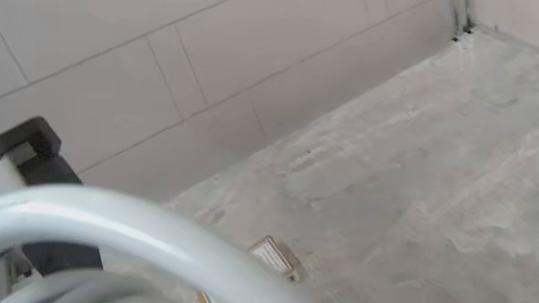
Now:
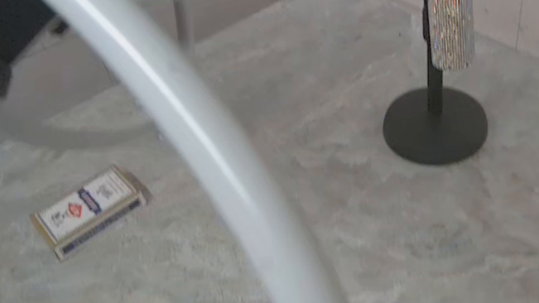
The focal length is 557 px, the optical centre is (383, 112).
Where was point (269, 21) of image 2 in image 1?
[418, 80]
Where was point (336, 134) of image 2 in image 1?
[494, 216]
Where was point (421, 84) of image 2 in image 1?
out of view
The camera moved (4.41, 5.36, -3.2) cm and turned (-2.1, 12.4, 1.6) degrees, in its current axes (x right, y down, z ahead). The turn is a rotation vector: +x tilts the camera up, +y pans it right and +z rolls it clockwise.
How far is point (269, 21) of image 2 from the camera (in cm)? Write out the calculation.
In image 1: (418, 80)
Lens distortion: small, but non-square pixels can throw off triangulation
Depth ≈ 82.3 cm
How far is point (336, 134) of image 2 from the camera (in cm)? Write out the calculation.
In image 1: (494, 216)
Lens distortion: small, but non-square pixels can throw off triangulation
Depth ≈ 62.5 cm
